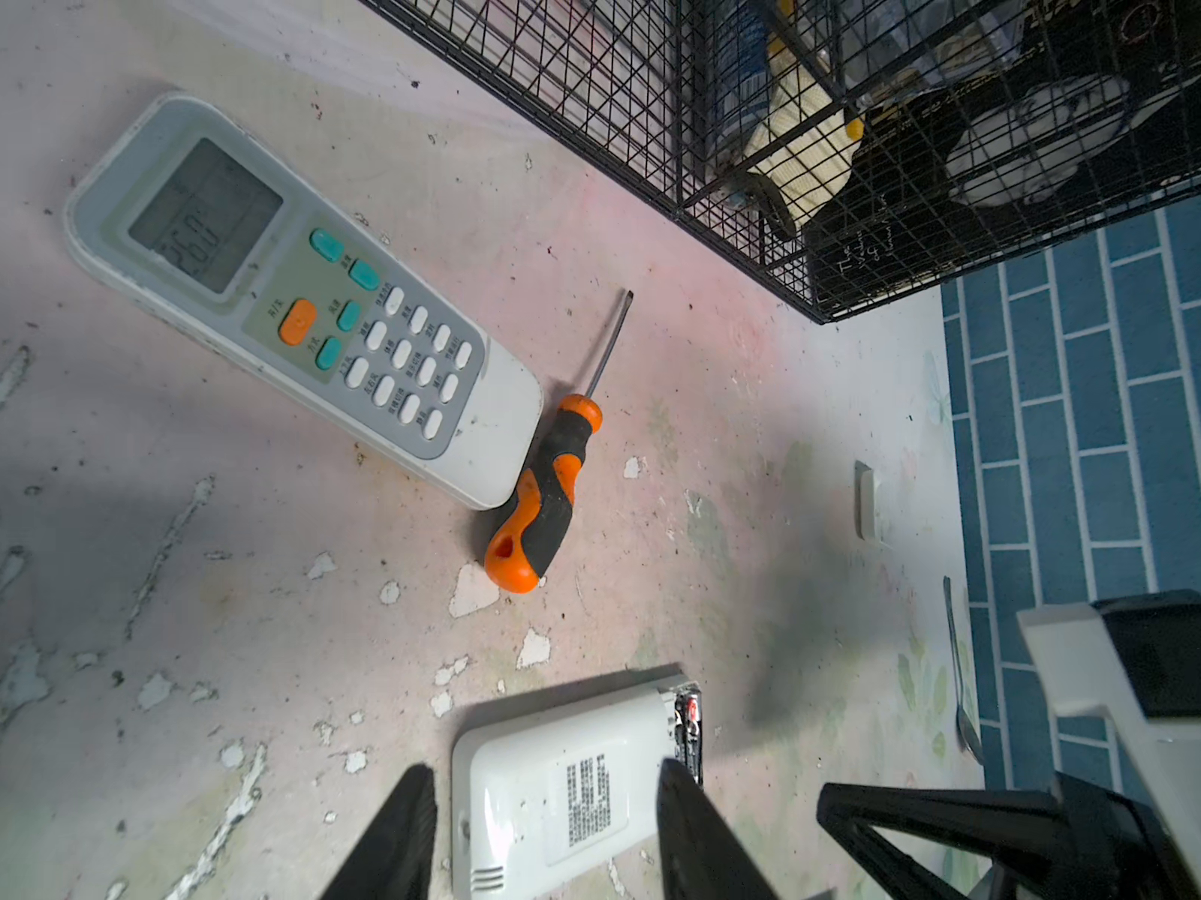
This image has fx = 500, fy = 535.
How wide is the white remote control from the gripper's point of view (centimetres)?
About 5.6 centimetres.
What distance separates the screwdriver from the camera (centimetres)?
About 17.4 centimetres.
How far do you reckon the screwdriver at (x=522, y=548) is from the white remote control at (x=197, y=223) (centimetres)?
About 12.6 centimetres.
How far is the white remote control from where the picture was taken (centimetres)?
About 13.1 centimetres.
